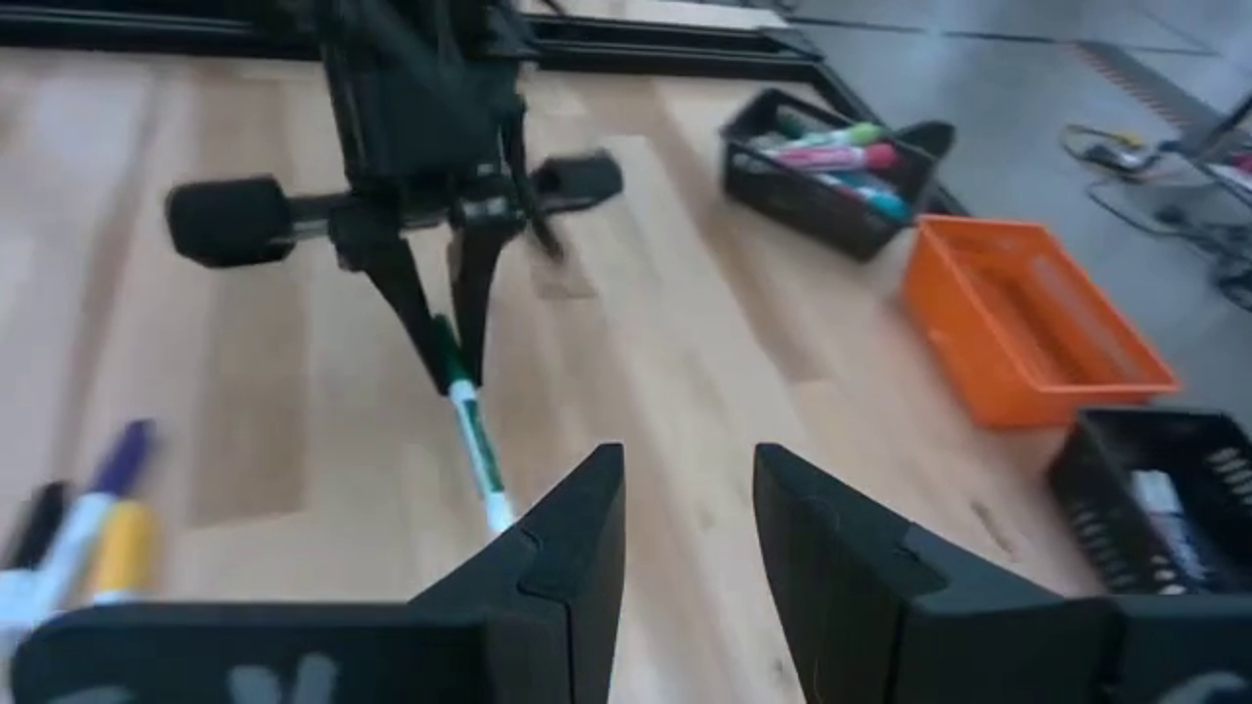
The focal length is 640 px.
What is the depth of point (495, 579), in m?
0.062
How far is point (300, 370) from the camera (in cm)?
32.5
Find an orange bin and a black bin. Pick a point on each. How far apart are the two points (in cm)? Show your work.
Orange bin: at (1041, 351), depth ~ 45.0 cm
Black bin: at (1188, 442), depth ~ 37.5 cm
Difference across the image ~ 6.8 cm
Depth difference = 45.0 - 37.5 = 7.5 cm
Distance = sqrt(difference across the image**2 + depth difference**2) = sqrt(6.8**2 + 7.5**2) = 10.1 cm
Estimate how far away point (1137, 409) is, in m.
0.355
